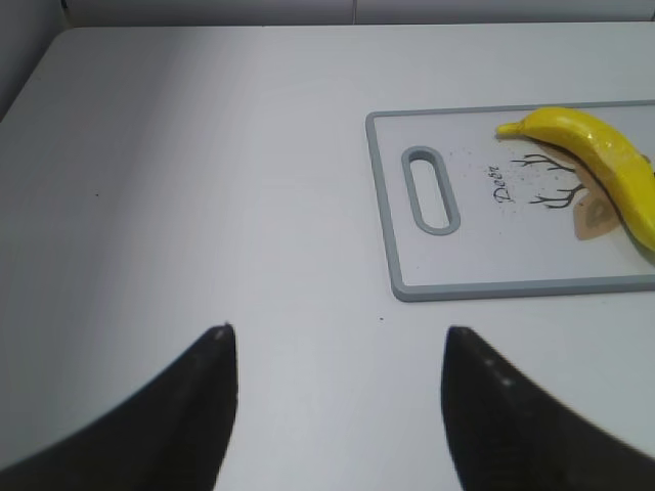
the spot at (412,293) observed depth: 38.2 cm
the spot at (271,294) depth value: 38.9 cm
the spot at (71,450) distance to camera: 6.9 cm
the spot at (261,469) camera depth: 31.0 cm
